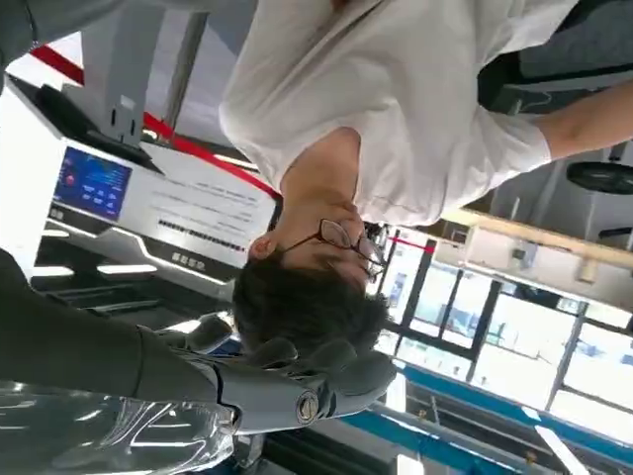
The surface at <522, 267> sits 257.6cm from the camera.
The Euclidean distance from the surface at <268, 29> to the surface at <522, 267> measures 235.4cm.
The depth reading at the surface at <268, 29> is 64.9cm.
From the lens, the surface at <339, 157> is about 63.1cm away.
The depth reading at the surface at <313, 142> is 64.2cm.
